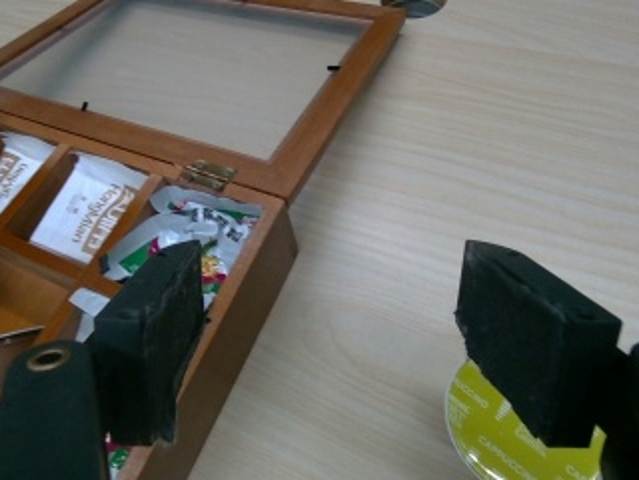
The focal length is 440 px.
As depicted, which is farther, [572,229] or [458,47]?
[458,47]

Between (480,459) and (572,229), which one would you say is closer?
(480,459)

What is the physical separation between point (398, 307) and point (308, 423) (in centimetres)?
7.1

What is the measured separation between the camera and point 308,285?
0.231 meters

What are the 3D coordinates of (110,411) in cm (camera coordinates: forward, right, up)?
(6.8, -3.4, -2.8)

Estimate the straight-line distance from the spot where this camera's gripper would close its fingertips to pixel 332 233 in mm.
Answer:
132

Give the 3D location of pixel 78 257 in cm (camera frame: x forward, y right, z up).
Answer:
(20.4, -11.7, -0.8)

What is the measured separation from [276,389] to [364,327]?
52 mm

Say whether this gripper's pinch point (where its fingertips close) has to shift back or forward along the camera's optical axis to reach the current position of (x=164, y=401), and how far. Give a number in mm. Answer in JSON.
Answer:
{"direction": "back", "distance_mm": 40}

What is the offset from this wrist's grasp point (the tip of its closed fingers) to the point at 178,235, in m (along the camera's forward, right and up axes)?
(0.089, -0.068, 0.009)

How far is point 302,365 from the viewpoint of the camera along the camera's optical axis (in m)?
0.211

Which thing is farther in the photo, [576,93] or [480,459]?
[576,93]

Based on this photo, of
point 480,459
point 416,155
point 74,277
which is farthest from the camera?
point 416,155

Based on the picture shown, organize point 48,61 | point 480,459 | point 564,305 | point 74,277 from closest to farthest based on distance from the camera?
1. point 564,305
2. point 480,459
3. point 74,277
4. point 48,61

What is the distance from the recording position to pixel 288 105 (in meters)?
0.294

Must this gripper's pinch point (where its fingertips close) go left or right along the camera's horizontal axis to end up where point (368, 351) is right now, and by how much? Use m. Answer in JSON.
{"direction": "right", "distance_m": 0.022}

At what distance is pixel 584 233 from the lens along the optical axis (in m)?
0.231

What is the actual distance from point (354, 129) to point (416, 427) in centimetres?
17.6

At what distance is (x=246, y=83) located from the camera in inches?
12.13

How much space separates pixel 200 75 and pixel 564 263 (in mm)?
266

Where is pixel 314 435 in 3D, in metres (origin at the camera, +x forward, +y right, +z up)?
(0.196, -0.003, -0.088)

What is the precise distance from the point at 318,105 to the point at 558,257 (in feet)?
0.483

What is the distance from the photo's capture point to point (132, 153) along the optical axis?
22.0 centimetres

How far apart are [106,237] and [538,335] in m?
0.182

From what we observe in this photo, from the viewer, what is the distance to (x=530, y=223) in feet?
0.775

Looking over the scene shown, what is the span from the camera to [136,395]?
67 millimetres

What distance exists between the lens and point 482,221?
0.240 m
